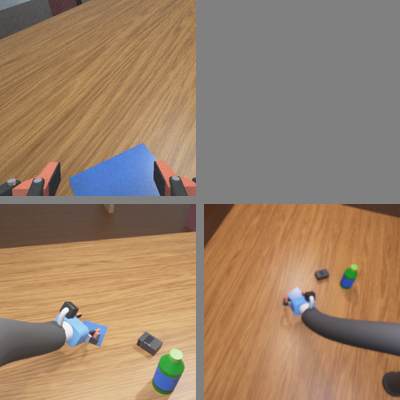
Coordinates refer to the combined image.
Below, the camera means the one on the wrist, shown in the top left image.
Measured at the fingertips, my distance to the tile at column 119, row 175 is 4.2 cm.
